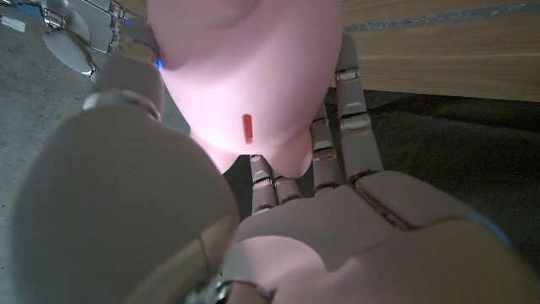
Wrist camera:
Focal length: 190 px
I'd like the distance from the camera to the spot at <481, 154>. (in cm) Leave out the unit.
39.4
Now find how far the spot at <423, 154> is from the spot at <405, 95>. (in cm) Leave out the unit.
14.9
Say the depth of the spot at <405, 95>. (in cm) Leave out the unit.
49.3
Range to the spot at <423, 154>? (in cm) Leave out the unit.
45.3
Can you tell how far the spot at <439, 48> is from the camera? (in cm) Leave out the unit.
30.4
